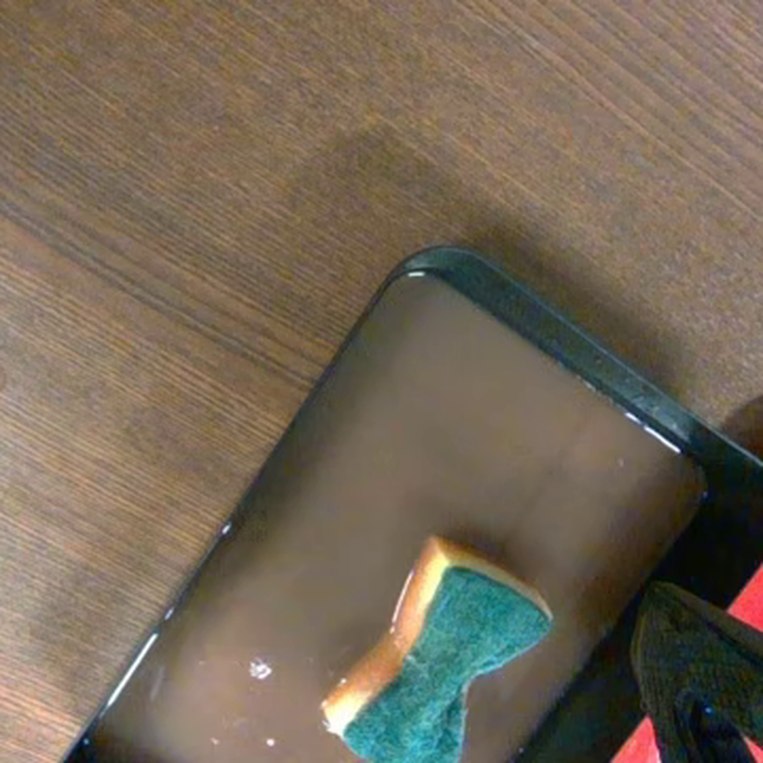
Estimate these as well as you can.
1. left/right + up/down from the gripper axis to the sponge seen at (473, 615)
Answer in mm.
You'd move 69 mm right and 132 mm down.
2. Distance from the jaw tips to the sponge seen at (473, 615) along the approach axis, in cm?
Around 13.5 cm to go.
